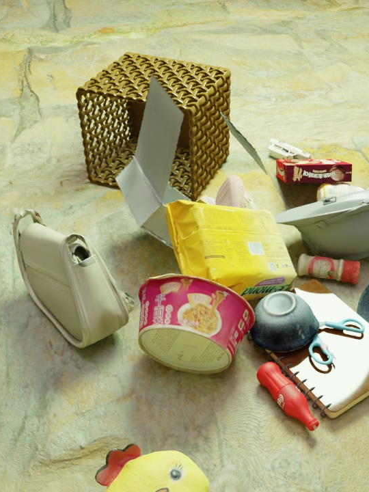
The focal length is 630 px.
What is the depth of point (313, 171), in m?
1.306
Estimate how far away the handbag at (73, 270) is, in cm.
100.8
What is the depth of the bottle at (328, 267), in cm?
111.7
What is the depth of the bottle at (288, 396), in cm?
89.3
